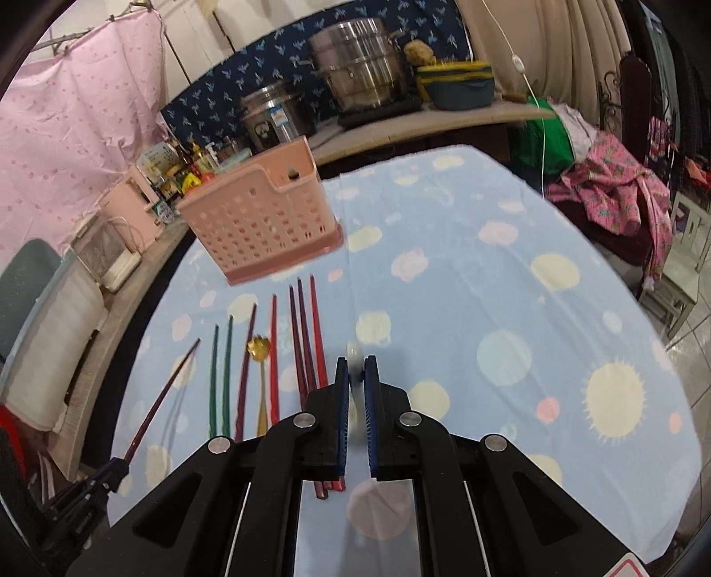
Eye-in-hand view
**Question:** Which is nearer to the camera, would you say: the spot at (323, 474) or the spot at (373, 319)?
**Answer:** the spot at (323, 474)

**Question:** Can you measure the spot at (580, 222) to the spot at (139, 221) (metres)?
**Answer:** 1.338 m

**Question:** The spot at (428, 296) closer than 0.15 m to the lens? (Y/N)
**Answer:** N

**Question:** What's the distance to the spot at (580, 222) from the camera position (metres)?
**Answer:** 0.606 m

**Question:** Compare the depth of the spot at (483, 396) and the spot at (139, 221). Which is farther?
**Answer:** the spot at (139, 221)

**Question:** What's the 3D distance the spot at (483, 396) to the spot at (428, 296) (metres)?
**Answer:** 0.109 m

**Question:** How far away does the spot at (329, 520) sit from the point where this was shot (metres)?
**Answer:** 0.148 m

